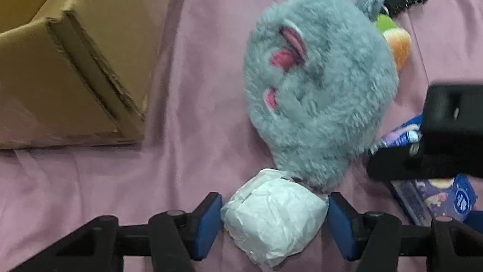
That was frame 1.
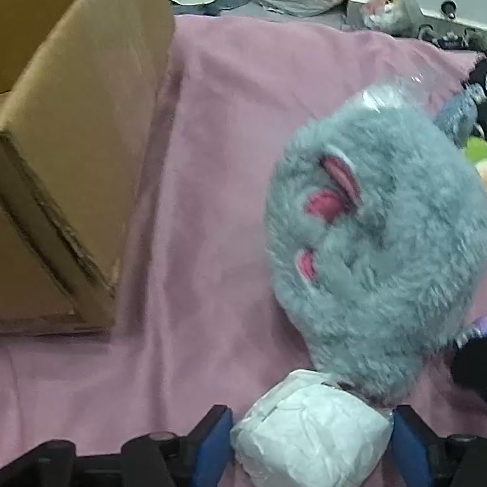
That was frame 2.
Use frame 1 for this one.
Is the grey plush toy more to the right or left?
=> right
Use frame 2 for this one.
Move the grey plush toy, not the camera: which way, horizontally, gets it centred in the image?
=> left
